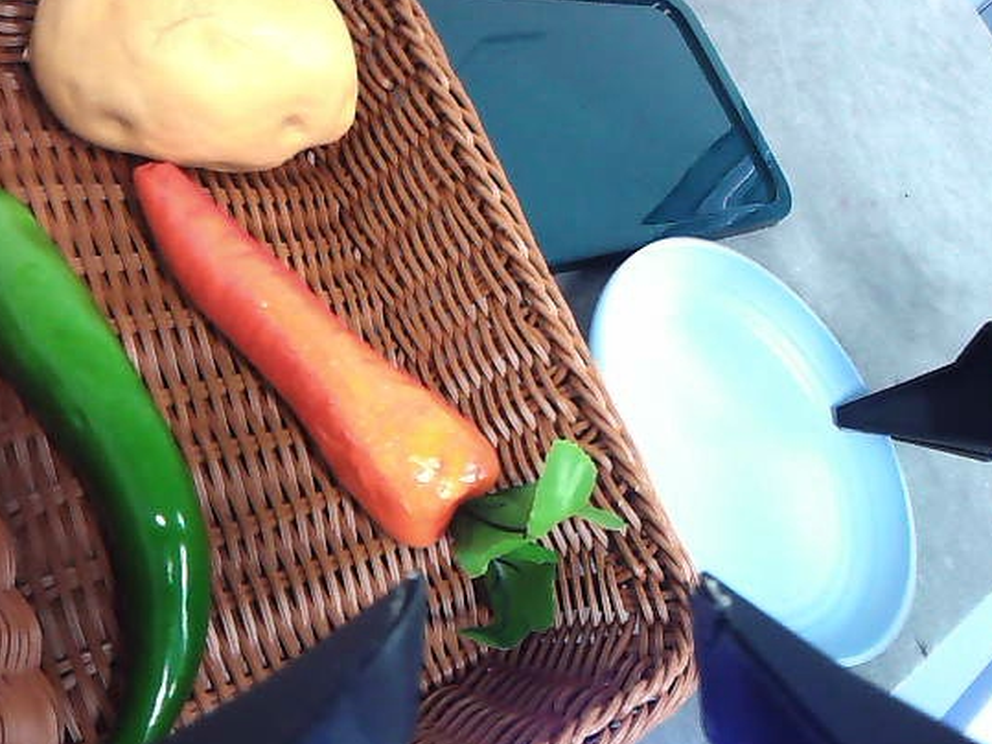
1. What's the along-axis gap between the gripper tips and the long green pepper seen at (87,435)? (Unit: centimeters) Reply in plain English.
Still 8.9cm.
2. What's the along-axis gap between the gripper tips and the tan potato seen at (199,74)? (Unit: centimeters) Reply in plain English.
Still 15.3cm.
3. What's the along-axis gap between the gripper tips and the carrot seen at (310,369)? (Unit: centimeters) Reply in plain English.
Still 13.2cm.
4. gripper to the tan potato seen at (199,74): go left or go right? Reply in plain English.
Left, that's it.
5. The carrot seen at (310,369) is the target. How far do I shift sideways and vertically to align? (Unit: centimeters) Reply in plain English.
That's 7.5cm to the left and 0.3cm up.
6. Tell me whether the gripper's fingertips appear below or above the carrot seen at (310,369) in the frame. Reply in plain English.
The gripper's fingertips appear below the carrot seen at (310,369) in the frame.
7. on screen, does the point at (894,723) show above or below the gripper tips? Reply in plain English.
The point at (894,723) appears below the gripper tips in the camera image.
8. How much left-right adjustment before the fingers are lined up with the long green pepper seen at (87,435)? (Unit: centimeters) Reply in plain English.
Best guess: 11.8cm to the left.
